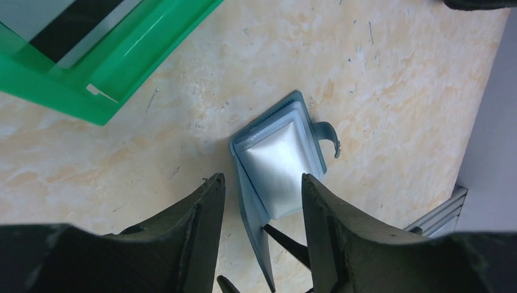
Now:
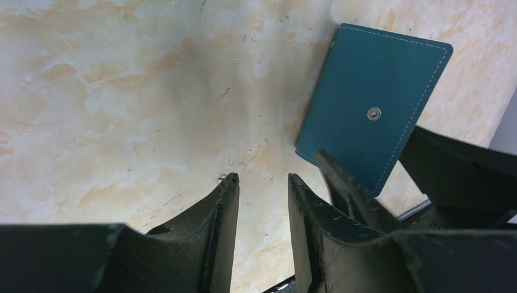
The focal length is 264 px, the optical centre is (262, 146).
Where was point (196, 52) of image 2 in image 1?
[145, 144]
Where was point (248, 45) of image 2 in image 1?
[193, 131]
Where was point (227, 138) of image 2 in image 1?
hidden
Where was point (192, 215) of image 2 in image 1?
on the gripper
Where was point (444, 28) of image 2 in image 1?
[386, 85]
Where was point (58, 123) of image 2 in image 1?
[22, 217]
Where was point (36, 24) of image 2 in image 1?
[3, 146]
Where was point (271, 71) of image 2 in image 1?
[217, 147]
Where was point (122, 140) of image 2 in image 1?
[82, 222]
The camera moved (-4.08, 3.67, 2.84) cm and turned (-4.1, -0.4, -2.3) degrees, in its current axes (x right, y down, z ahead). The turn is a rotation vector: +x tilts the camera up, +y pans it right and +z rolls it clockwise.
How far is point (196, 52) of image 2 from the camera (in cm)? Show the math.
In image 1: (145, 144)
Lens distortion: small
Without the rotation = (145, 144) rotated by (4.1, 0.4, 2.3) degrees = (147, 120)
Parallax in y = 120 - 52 = 68 px
Pixels from centre = 120 - 146 = -26 px
Depth = (focal length * move down - pixels from centre * move ahead) / parallax = (264 * 3.67 - (-26) * 2.84) / 68 = (968.88 - (-73.84)) / 68 = 1042.72 / 68 = 15.3 cm
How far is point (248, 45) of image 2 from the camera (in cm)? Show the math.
In image 1: (193, 131)
Lens distortion: small
Without the rotation = (193, 131) rotated by (4.1, 0.4, 2.3) degrees = (196, 109)
Parallax in y = 109 - 45 = 64 px
Pixels from centre = 109 - 146 = -37 px
Depth = (focal length * move down - pixels from centre * move ahead) / parallax = (264 * 3.67 - (-37) * 2.84) / 64 = (968.88 - (-105.08)) / 64 = 1073.96 / 64 = 16.8 cm
